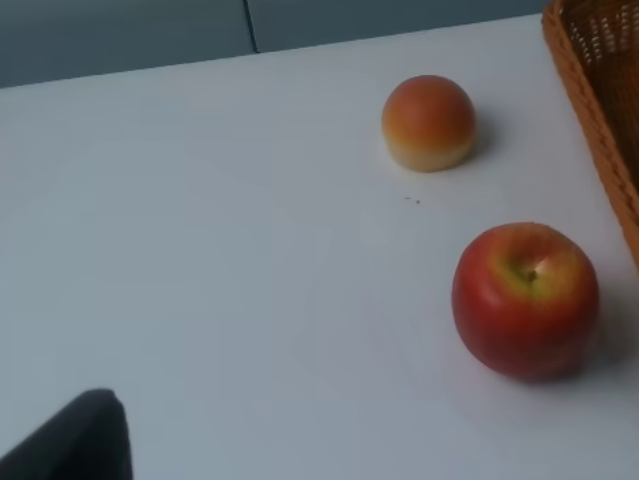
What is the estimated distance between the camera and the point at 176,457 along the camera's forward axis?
1.557ft

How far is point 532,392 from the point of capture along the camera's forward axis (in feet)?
1.553

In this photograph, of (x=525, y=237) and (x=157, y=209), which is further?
(x=157, y=209)

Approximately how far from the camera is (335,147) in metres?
0.613

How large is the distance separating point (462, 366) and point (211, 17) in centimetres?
44.3

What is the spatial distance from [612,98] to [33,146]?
0.438 meters

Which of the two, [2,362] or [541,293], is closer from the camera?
[541,293]

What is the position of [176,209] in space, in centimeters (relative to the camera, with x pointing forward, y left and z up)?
(59.2, 10.1, 2.2)

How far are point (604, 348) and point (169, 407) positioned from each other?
25.6 cm

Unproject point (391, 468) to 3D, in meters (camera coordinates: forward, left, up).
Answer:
(0.455, -0.039, -0.123)

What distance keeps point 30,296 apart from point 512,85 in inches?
14.96

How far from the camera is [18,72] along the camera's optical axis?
2.696ft

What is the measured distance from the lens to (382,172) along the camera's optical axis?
0.592 m

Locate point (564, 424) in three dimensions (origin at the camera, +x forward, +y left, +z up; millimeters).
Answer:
(459, -135, -102)

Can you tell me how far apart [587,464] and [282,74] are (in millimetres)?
383

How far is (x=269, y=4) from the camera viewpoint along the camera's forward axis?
0.770 metres

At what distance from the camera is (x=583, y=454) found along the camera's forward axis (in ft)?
1.467

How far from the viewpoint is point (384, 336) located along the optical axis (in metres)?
0.507

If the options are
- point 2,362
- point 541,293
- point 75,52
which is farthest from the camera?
point 75,52

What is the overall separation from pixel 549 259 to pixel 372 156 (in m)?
0.194

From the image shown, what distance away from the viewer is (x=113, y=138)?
0.646 meters

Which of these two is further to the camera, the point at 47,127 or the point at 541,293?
the point at 47,127

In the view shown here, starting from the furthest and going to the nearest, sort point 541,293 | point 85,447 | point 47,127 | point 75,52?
point 75,52, point 47,127, point 541,293, point 85,447
